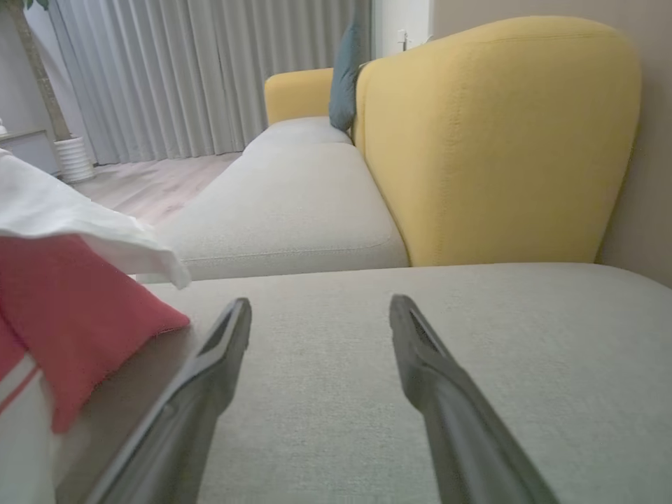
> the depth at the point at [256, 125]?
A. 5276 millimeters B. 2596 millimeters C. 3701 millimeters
C. 3701 millimeters
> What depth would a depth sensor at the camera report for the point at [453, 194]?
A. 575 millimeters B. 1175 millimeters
A. 575 millimeters
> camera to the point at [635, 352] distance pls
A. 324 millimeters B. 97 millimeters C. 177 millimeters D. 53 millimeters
A. 324 millimeters
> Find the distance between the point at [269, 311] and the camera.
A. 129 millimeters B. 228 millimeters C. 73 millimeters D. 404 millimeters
D. 404 millimeters
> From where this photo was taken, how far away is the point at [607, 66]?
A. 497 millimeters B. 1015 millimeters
A. 497 millimeters
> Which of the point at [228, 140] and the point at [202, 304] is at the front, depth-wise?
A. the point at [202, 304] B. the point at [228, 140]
A. the point at [202, 304]
